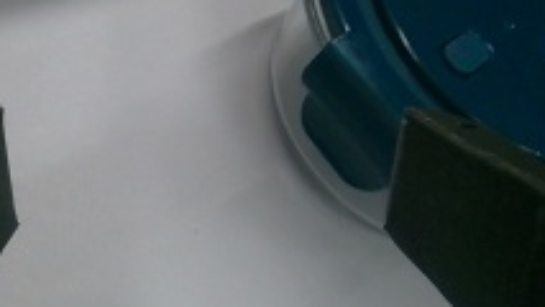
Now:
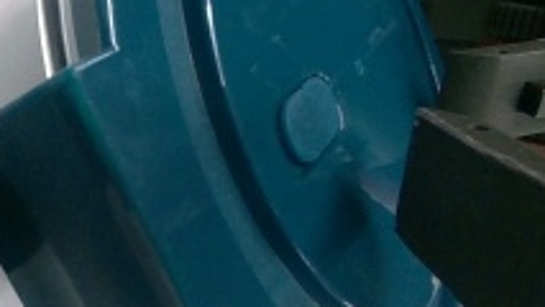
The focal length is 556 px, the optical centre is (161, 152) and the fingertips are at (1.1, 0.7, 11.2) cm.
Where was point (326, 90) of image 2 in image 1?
[478, 39]
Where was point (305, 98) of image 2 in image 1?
[460, 43]
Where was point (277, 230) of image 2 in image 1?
[453, 105]
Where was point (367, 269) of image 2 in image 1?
[528, 131]
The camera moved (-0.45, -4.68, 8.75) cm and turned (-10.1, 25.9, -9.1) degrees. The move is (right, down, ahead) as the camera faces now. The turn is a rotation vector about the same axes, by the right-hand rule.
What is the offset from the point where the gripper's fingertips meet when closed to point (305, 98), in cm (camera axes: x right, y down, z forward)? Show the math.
Match in image 1: (460, 43)
Lens distortion: small
With the camera's turn undone = (460, 43) rotated by (10.1, -25.9, 9.1) degrees = (210, -17)
Disparity in y = -17 - 98 = -115 px
Pixels from centre = -17 - 152 = -169 px
Depth = (focal length * move down - pixels from centre * move ahead) / disparity = (556 * (-4.68) - (-169) * 8.75) / (-115) = (-2602.08 - (-1478.75)) / (-115) = -1123.33 / (-115) = 9.8 cm
Right of the camera = (x - centre x) * depth / focal length = (305 - 161) * 9.8 / 556 = 2.5 cm
Down from the camera = (y - centre y) * depth / focal length = (98 - 152) * 9.8 / 556 = -1.0 cm
Offset = (right, down, depth) - fingertips = (2.5, -1.0, 9.8) - (1.1, 0.7, 11.2) = (1.4, -1.7, -1.4) cm
Between the fingers? no
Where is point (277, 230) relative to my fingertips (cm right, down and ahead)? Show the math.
Match in image 1: (453, 105)
Lens distortion: small
With the camera's turn undone = (453, 105) rotated by (10.1, -25.9, 9.1) degrees = (193, 38)
Disparity in y = 38 - 230 = -192 px
Pixels from centre = 38 - 152 = -114 px
Depth = (focal length * move down - pixels from centre * move ahead) / disparity = (556 * (-4.68) - (-114) * 8.75) / (-192) = (-2602.08 - (-997.5)) / (-192) = -1604.58 / (-192) = 8.4 cm
Right of the camera = (x - centre x) * depth / focal length = (277 - 161) * 8.4 / 556 = 1.8 cm
Down from the camera = (y - centre y) * depth / focal length = (230 - 152) * 8.4 / 556 = 1.2 cm
Offset = (right, down, depth) - fingertips = (1.8, 1.2, 8.4) - (1.1, 0.7, 11.2) = (0.7, 0.5, -2.8) cm
Between the fingers? maybe
